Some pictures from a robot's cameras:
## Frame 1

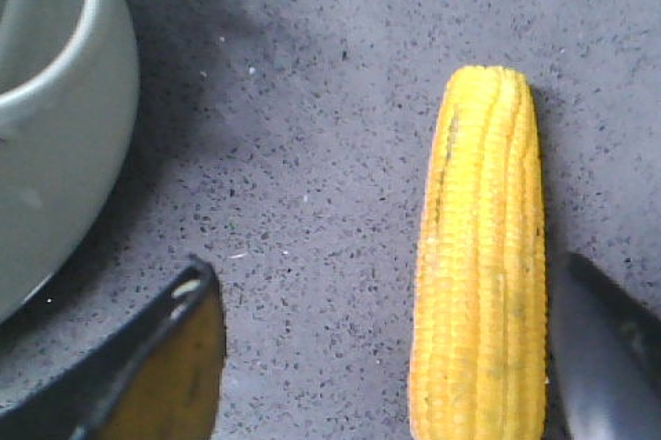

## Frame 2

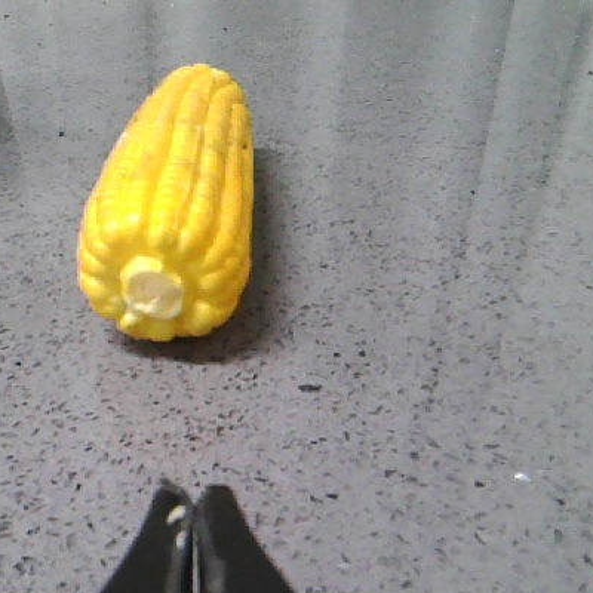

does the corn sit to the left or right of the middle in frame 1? right
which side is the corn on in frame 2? left
